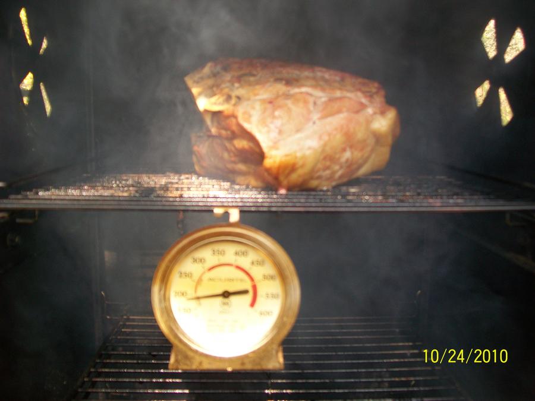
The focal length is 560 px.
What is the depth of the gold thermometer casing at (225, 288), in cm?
35.3
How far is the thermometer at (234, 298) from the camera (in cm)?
35.3
